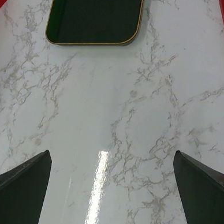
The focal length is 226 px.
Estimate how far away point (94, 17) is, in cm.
43.1
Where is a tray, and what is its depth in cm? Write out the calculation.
Pixel: (91, 21)
Opposite edges: (48, 16), (141, 16)
Size in the image = 141 - 48 = 93 px
Physical size: about 17.9 cm
Distance = focal length * physical size / size in the image = 226 * 17.9 / 93 = 43.5 cm
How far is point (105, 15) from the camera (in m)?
0.42
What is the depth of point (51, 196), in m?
0.39
